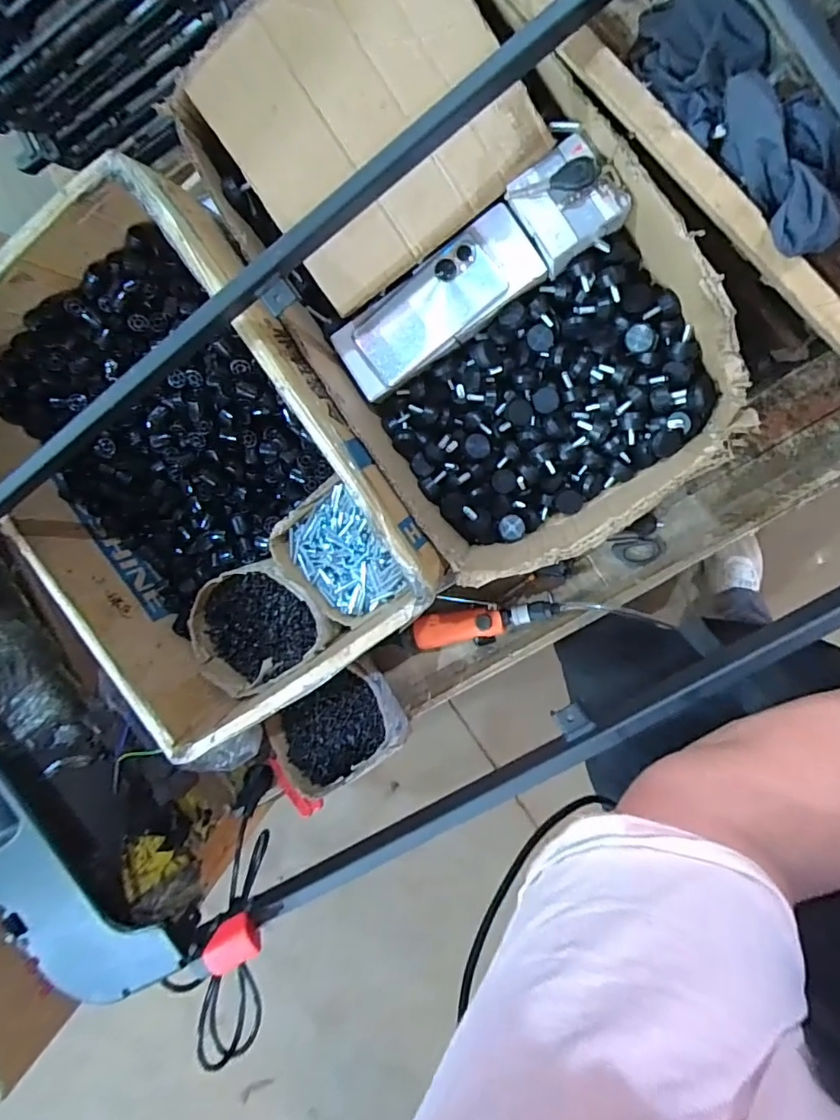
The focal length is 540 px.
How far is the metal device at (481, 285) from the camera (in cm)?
54.2
